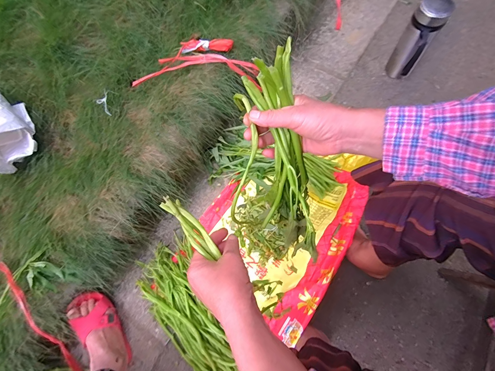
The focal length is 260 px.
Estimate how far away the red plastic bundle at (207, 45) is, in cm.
77.1
